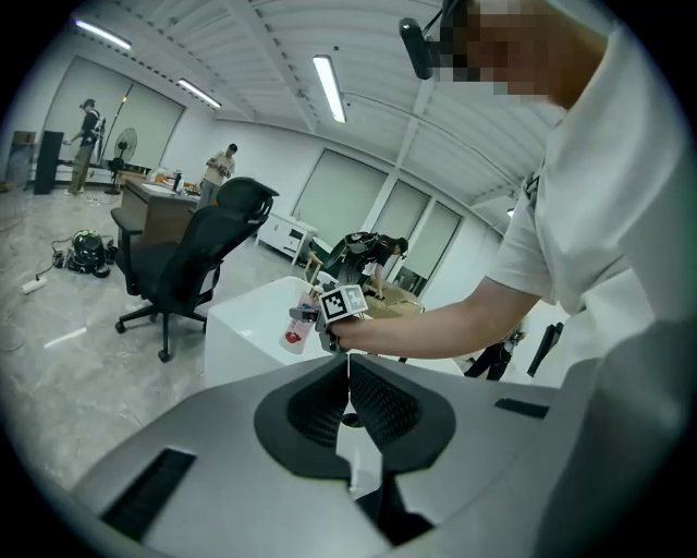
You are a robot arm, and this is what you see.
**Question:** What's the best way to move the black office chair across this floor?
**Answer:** Push it gently by the backrest so it rolls on its casters, steering clear of the cables on the floor.

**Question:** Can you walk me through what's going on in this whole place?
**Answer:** This is a bright, white room with a shiny floor, strip lights on the ceiling and large windows covered by pale blinds. A person in a white T-shirt stands close by on the right, reaching over a white table with a device bearing a black-and-white square marker, while several other people stand or bend over work farther back. A black office chair, a desk, a standing fan and some black equipment on the floor fill the left side.

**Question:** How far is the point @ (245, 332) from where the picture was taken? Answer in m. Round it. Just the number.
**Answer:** 0.5

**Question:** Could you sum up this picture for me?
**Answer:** A fisheye view over a dark gripper shows a person in a white T-shirt working at a white table in a bright room where other people are busy in the background.

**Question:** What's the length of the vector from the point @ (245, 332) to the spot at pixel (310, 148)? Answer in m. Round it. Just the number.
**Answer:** 3.9

